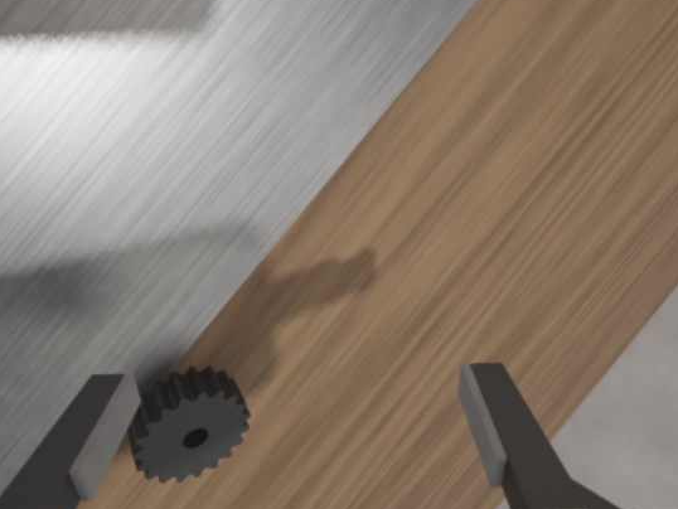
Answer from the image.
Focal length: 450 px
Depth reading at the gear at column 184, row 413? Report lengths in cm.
About 13.8 cm.
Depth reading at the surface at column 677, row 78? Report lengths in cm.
About 22.7 cm.
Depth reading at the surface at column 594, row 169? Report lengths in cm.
About 22.4 cm.
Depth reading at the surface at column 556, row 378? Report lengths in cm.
About 31.9 cm.
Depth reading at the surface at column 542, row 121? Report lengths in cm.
About 18.6 cm.
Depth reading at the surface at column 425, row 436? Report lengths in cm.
About 25.5 cm.
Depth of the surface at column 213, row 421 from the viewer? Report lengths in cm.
14.6 cm or so.
